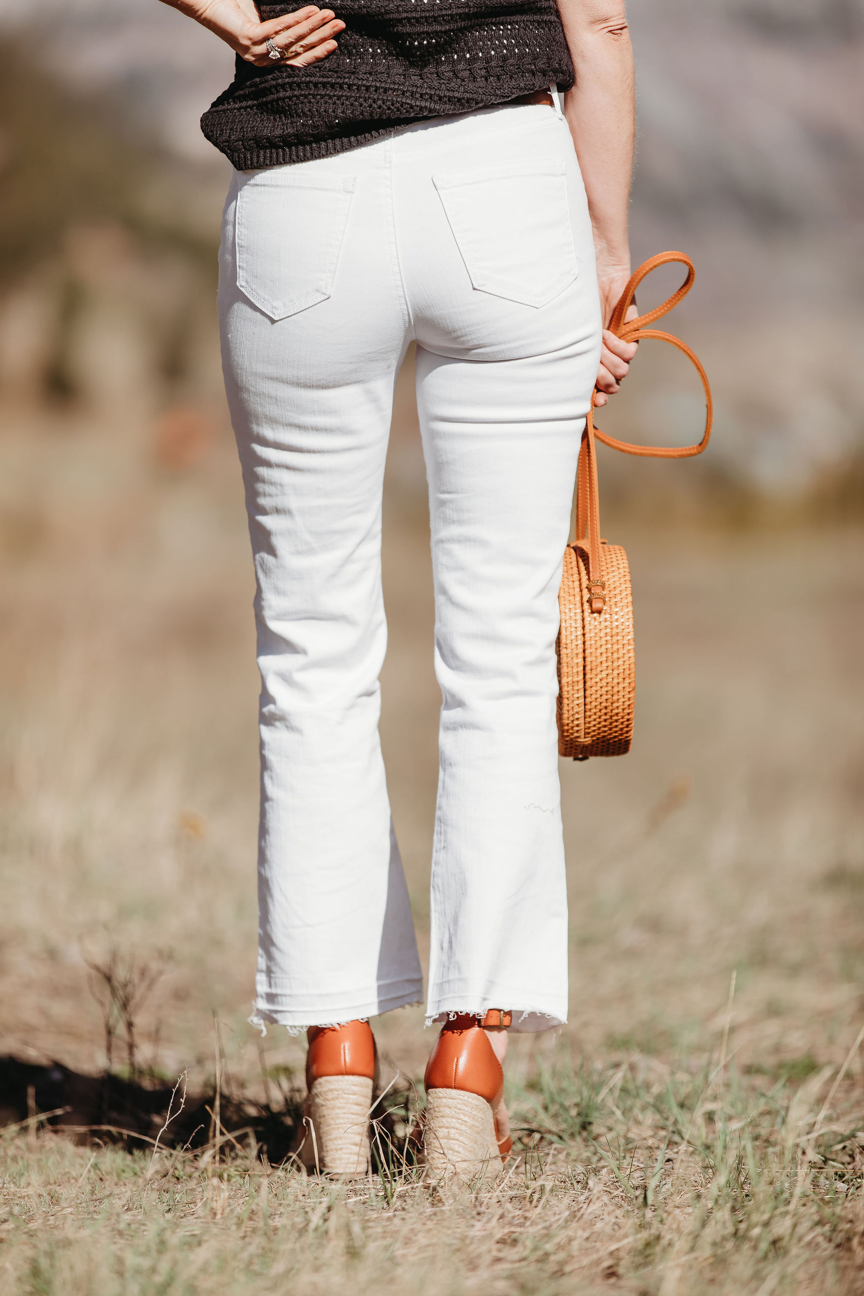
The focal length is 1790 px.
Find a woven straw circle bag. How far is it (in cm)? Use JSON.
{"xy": [608, 571], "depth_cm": 189.7}
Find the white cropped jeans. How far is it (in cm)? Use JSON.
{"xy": [491, 539], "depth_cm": 176.8}
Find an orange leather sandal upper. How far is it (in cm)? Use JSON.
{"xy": [469, 1060], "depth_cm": 177.1}
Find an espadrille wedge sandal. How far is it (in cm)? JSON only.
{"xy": [464, 1100], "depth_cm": 176.2}
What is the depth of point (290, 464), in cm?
178.7
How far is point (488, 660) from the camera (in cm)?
177.8
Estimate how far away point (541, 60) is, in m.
1.71
